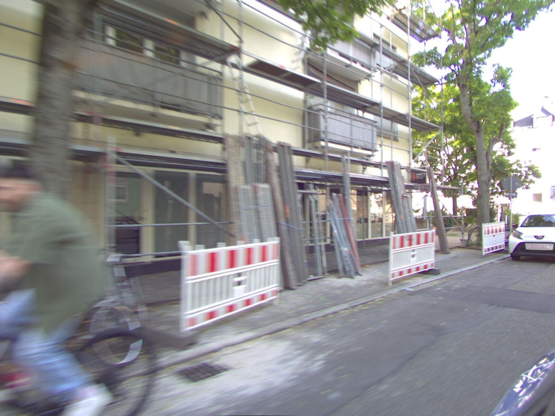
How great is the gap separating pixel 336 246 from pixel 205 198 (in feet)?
11.2

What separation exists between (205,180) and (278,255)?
9.64 feet

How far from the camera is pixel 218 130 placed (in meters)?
8.72

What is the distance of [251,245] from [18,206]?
3.46 meters

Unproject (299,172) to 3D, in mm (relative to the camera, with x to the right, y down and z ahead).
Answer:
(556, -880, 8981)

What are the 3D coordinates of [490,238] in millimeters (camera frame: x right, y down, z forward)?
(7049, 967, 11931)

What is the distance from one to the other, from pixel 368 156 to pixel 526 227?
543 centimetres

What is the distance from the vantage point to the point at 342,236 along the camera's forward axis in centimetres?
861

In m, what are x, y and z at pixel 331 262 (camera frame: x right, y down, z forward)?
(1.45, 1.43, 9.53)

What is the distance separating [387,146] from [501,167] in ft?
43.6

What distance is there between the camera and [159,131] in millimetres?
7115

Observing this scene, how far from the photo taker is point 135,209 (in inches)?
291

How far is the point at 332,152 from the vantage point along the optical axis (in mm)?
12006

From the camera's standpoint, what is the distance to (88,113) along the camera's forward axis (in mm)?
5737

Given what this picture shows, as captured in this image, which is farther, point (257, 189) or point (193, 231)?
point (193, 231)

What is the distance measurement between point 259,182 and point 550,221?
394 inches

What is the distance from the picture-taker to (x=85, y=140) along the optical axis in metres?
6.19

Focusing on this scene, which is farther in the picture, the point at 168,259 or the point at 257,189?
the point at 168,259

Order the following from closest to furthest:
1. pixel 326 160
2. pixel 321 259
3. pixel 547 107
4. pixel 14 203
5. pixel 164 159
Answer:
pixel 14 203 < pixel 164 159 < pixel 321 259 < pixel 326 160 < pixel 547 107

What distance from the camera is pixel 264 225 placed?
21.3 feet

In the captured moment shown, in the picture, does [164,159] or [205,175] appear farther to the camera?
[205,175]

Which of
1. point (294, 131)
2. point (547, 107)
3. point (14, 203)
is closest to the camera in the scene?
point (14, 203)

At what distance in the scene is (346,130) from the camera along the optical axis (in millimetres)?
11235
